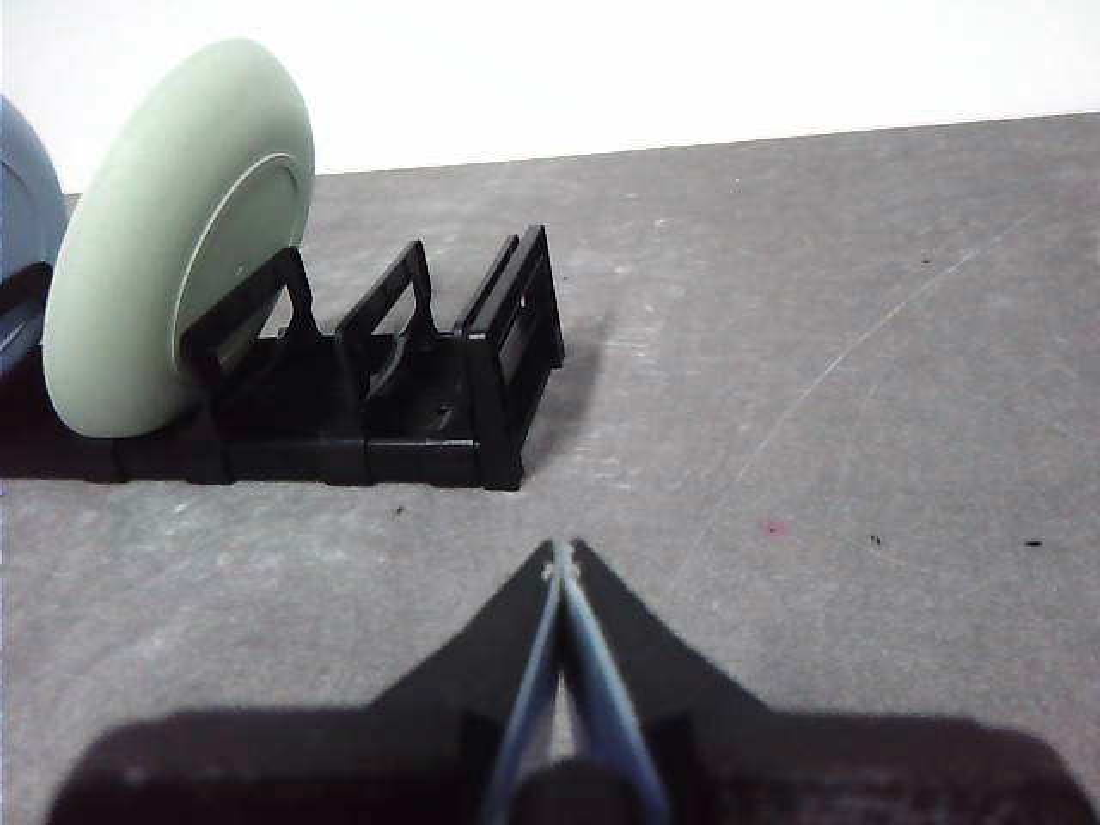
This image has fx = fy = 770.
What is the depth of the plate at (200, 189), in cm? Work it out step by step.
Physical span ≈ 17.5 cm
Edges: (60, 416), (285, 73)
Span in the image = √((285 - 60)² + (416 - 73)²) = 410 px
Distance = focal length · physical span / span in the image = 770 · 17.5 / 410 = 32.9 cm
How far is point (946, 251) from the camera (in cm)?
47.8
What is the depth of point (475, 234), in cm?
61.8
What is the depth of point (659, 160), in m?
0.713
